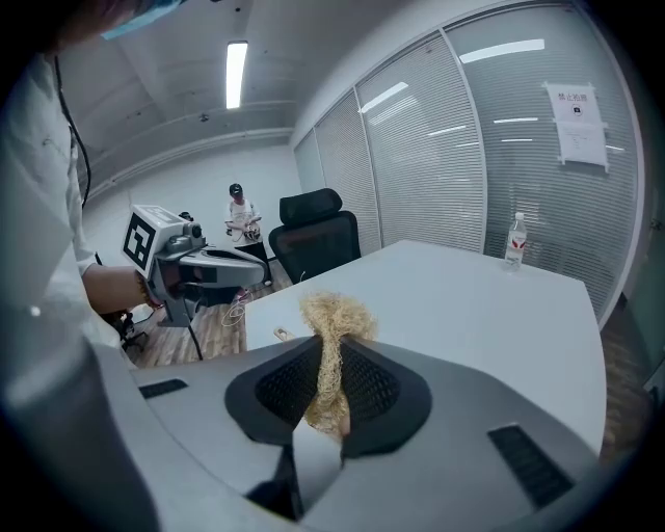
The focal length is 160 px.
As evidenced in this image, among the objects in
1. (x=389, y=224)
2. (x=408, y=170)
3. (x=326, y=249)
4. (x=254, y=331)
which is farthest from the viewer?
(x=389, y=224)

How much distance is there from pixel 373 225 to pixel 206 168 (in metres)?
3.11

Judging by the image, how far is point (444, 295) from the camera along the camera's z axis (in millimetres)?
403

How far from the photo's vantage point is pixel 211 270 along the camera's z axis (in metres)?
0.14

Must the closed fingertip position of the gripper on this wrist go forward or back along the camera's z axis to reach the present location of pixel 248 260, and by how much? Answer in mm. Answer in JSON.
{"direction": "forward", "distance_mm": 54}

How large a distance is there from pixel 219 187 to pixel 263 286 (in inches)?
79.77

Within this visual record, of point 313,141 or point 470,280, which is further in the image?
point 313,141

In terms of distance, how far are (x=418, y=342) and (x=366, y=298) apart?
0.21 metres

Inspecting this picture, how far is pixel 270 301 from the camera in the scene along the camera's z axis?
0.56m

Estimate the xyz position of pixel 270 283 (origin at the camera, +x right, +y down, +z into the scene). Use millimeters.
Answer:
(-951, 301, 2254)

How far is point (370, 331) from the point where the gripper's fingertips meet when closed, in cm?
3.4

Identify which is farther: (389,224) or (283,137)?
(283,137)

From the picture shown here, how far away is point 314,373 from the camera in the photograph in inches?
3.58

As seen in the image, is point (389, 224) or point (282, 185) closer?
point (389, 224)

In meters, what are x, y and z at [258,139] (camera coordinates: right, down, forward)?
(-1.484, -2.411, 2.436)

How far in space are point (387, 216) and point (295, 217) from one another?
108.8cm

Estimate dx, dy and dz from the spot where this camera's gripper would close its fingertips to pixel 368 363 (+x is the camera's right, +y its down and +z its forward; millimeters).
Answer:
(25, -1, -34)

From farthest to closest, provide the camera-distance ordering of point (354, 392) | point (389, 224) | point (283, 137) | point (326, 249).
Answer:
point (283, 137) > point (389, 224) > point (326, 249) > point (354, 392)

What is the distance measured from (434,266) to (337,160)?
183.5 cm

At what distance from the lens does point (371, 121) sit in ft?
3.83

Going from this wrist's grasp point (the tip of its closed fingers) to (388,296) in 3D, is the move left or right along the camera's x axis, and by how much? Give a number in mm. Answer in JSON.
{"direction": "right", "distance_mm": 172}

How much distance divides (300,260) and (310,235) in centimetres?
12.7

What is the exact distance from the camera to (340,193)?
199.8cm

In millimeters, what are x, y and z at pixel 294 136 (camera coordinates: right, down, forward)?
(-747, -2385, 2456)

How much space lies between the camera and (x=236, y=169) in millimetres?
2415

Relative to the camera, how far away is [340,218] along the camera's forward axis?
0.81 m

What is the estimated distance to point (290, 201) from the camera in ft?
2.29
